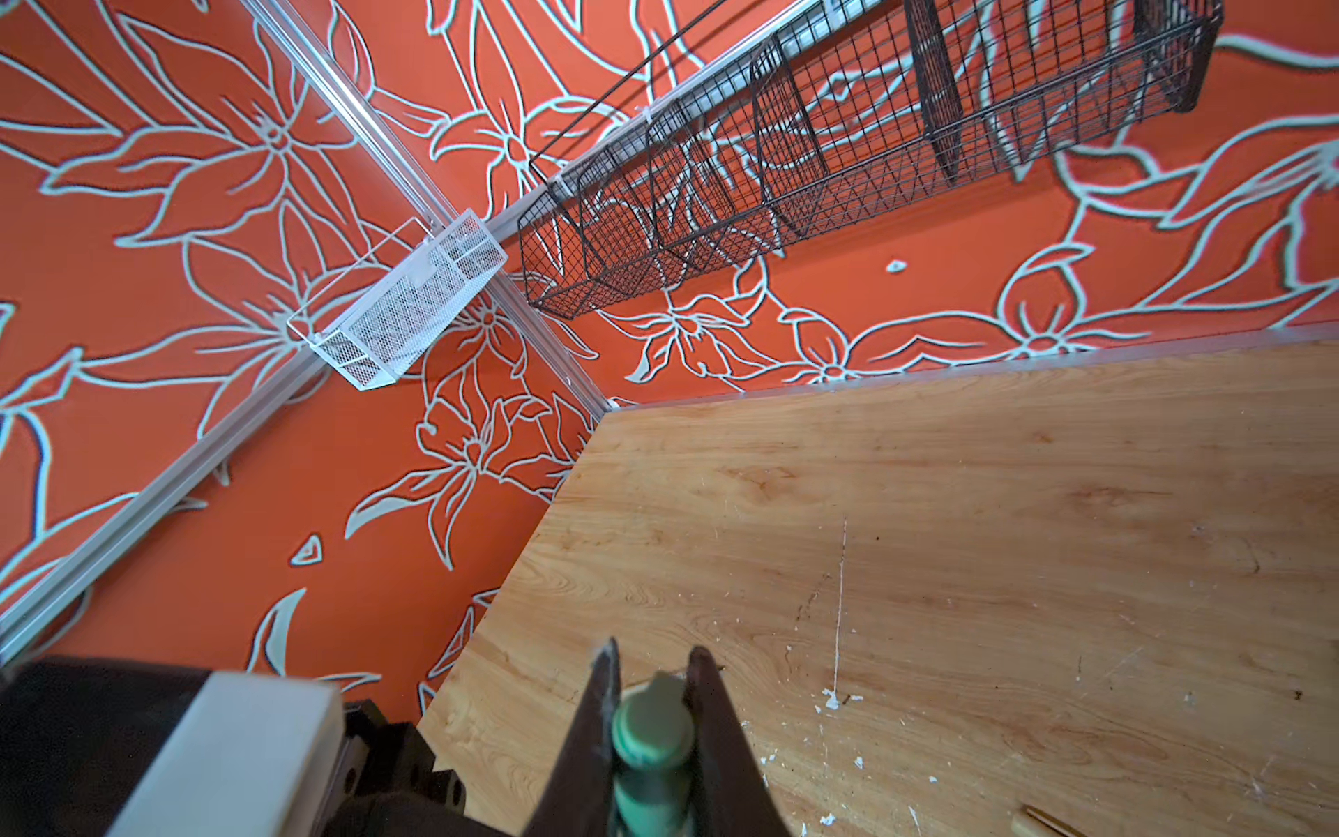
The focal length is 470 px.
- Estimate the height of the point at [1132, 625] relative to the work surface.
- 0.0 inches
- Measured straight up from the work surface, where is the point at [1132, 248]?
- 3.5 inches
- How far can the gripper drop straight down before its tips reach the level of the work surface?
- 14.1 inches
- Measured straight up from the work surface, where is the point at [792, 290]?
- 5.6 inches
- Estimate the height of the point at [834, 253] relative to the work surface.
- 6.8 inches
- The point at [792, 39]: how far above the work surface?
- 15.1 inches
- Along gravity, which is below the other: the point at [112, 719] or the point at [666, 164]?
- the point at [666, 164]
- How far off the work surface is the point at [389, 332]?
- 15.3 inches
